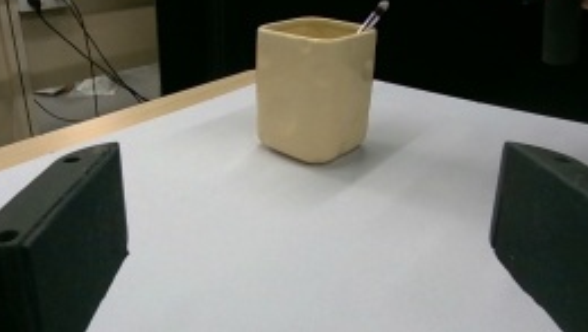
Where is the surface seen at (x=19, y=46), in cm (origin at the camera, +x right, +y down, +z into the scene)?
(-82.9, -36.1, 141.6)

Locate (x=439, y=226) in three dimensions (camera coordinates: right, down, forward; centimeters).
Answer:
(10.0, 4.2, 34.7)

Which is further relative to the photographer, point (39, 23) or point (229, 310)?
point (39, 23)

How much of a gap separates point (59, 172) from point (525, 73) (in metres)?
1.03

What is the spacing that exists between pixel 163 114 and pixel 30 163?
0.19 meters

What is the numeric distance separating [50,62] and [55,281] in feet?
5.46

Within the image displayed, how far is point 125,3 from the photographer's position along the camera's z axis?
161.8 centimetres

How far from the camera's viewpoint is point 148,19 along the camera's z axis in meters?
1.71

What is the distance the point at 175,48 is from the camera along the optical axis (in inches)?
56.09

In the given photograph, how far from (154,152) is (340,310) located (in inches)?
9.47

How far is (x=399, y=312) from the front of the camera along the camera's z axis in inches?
10.68

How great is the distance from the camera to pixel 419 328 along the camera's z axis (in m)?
0.26

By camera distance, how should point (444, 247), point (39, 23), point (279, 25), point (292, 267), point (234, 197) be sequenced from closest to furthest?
point (292, 267) < point (444, 247) < point (234, 197) < point (279, 25) < point (39, 23)

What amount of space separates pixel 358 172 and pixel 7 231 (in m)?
0.36

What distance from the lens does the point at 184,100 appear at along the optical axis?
607mm

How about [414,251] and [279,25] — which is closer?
[414,251]

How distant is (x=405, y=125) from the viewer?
514 millimetres

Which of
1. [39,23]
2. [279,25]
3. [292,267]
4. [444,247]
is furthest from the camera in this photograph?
[39,23]

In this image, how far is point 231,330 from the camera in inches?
9.99

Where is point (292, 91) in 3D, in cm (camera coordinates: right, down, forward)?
(-0.1, -6.1, 39.5)

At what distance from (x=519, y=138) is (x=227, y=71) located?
108.3 centimetres

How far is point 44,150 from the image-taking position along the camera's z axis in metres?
0.46
